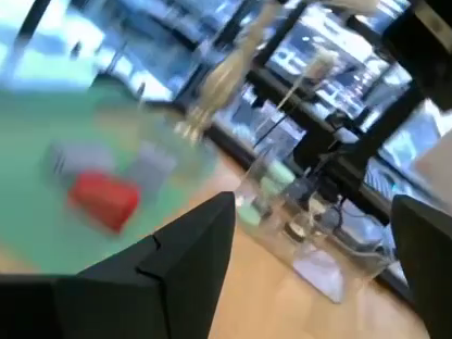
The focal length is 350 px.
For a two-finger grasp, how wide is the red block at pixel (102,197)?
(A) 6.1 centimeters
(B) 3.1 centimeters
(A) 6.1 centimeters
